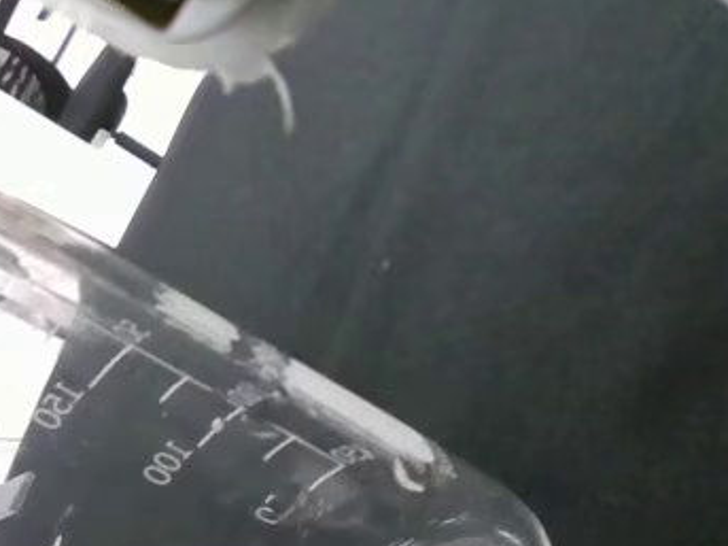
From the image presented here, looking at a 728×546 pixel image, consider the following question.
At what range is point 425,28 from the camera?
326 millimetres

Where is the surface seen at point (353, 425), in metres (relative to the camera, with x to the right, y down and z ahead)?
(-0.001, 0.018, 0.149)

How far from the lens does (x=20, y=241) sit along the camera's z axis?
13.1 cm

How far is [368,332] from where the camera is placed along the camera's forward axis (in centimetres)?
25.1

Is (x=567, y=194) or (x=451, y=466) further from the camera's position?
(x=567, y=194)

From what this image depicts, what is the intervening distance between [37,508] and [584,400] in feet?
0.26

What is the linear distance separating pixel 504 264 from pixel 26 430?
109 millimetres

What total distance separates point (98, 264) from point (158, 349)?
0.01 m

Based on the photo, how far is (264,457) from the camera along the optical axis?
0.454ft

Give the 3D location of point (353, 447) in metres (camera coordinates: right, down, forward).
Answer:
(-0.001, 0.020, 0.147)

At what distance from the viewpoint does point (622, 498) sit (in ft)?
0.51

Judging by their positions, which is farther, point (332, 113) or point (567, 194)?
point (332, 113)

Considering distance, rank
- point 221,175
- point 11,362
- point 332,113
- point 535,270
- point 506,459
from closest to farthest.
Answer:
1. point 11,362
2. point 506,459
3. point 535,270
4. point 332,113
5. point 221,175

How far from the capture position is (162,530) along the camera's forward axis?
0.432 ft

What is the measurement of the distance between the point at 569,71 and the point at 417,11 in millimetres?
110

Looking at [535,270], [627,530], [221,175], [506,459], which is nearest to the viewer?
[627,530]

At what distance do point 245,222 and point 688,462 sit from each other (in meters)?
0.24

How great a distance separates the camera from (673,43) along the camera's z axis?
0.686 feet

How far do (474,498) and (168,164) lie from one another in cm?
37.2

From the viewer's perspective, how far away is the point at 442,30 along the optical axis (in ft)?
1.03

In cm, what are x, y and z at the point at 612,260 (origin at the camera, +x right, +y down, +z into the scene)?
(3.6, -0.2, 18.8)

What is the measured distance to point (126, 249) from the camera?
1.617 feet

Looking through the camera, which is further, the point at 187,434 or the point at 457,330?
the point at 457,330
